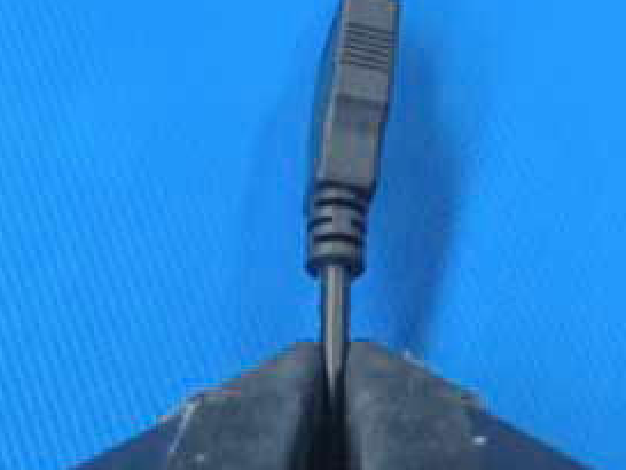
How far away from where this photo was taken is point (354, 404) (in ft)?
0.442

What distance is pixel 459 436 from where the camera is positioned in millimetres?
121

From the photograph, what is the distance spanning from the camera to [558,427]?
0.173m

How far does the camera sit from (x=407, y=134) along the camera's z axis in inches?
7.59

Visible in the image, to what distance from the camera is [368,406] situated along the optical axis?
13.0 centimetres
